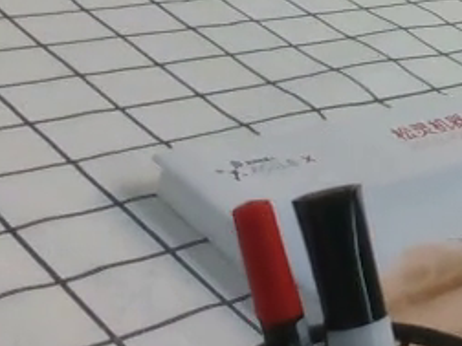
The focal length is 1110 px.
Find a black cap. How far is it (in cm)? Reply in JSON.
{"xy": [332, 222], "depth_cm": 24.6}
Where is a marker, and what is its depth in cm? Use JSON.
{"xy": [362, 345], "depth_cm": 24.5}
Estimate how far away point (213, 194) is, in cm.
45.9
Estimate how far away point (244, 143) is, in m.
0.51
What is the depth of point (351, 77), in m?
0.65
